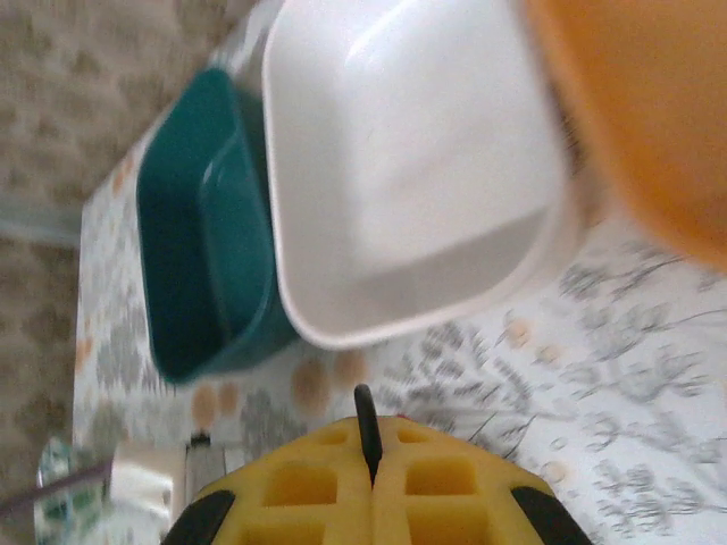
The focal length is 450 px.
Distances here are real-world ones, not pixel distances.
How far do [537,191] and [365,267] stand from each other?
11.7 cm

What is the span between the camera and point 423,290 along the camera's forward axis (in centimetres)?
26.7

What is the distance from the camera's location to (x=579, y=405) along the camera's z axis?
203 millimetres

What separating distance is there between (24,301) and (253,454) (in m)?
0.58

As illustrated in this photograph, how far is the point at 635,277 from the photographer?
19.6 cm

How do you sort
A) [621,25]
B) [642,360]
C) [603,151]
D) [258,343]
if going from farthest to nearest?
[258,343] → [621,25] → [642,360] → [603,151]

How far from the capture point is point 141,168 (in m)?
0.41

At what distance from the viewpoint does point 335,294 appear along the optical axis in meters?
0.27

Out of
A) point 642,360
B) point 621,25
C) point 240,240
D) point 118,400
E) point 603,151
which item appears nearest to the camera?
point 603,151

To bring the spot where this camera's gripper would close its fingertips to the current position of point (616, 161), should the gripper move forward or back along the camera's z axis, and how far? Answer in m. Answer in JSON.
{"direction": "forward", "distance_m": 0.055}

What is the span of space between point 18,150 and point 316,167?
1.804ft

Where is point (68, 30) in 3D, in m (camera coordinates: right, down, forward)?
(-0.314, -0.255, 0.462)

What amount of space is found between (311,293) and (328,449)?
0.19 metres

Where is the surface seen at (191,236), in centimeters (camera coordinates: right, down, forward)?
(-17.0, -3.4, 42.8)

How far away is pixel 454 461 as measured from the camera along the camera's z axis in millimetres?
71

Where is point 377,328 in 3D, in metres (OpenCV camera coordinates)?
(0.005, 0.026, 0.203)

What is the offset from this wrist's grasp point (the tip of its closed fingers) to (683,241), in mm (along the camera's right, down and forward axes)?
(98, -45, 44)

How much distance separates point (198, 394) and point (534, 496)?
409mm

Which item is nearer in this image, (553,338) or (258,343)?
(553,338)

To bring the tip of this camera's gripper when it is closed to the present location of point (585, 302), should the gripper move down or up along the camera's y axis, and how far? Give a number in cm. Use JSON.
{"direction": "up", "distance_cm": 2.1}

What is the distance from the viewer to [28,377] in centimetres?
67.0

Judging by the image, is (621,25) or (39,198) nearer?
(621,25)

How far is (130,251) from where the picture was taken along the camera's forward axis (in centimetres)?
57.4

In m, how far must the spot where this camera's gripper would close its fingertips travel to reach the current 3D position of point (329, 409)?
0.22

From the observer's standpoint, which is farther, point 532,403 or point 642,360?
point 532,403

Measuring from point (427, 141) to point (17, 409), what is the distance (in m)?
0.72

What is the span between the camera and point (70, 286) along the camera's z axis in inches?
29.83
